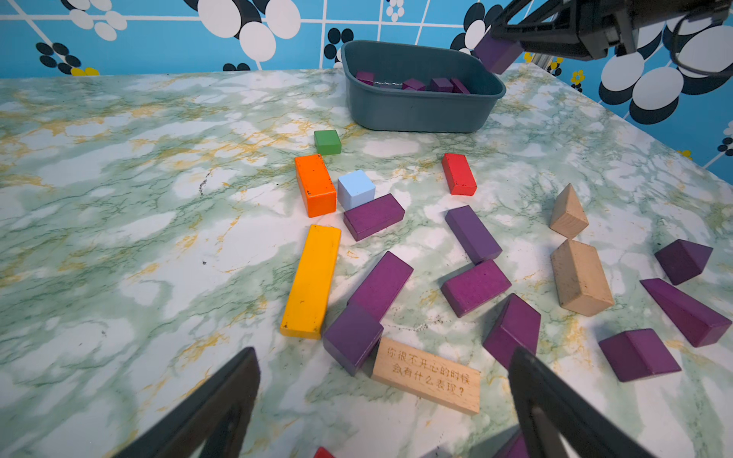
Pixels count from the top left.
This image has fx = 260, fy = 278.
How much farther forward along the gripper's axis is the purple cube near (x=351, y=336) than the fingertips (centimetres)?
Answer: 6.0
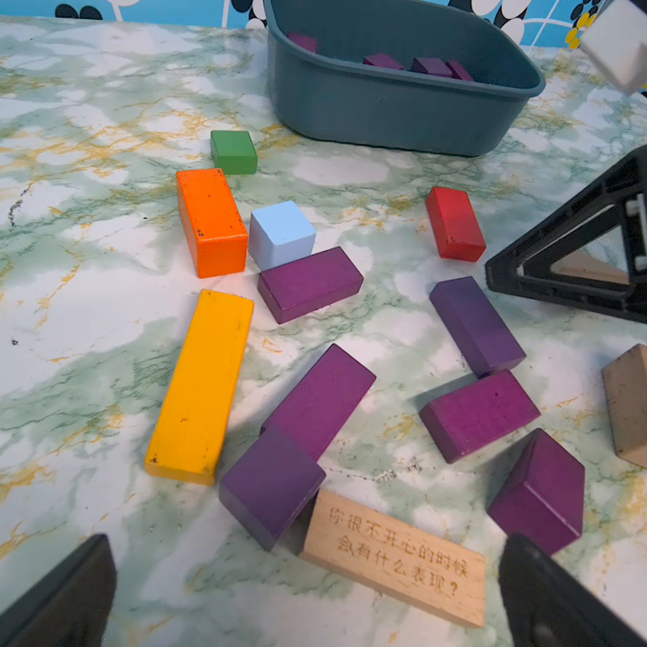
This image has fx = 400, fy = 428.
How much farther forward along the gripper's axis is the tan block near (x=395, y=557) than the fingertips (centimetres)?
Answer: 4.2
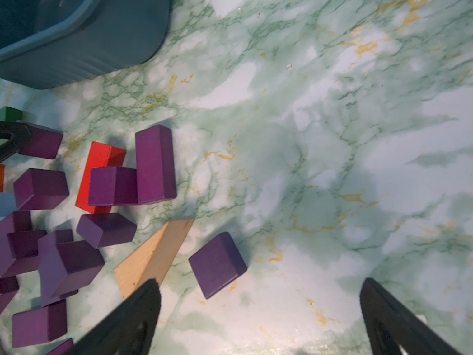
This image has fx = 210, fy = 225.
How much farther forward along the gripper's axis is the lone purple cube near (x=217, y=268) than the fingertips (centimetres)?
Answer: 3.5
